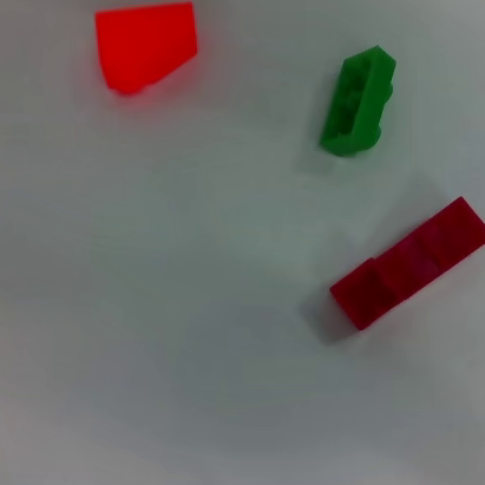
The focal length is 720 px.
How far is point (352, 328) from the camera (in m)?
0.21
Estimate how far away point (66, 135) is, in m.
0.23
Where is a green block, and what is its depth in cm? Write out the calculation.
Position in the image: (364, 91)
Edge pixels: (344, 156), (376, 46)
Size in the image = √((376 - 344)² + (156 - 46)²) = 115 px
Physical size ≈ 3.5 cm
Depth = focal length · physical size / size in the image = 720 · 3.5 / 115 = 21.9 cm
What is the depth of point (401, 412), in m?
0.21
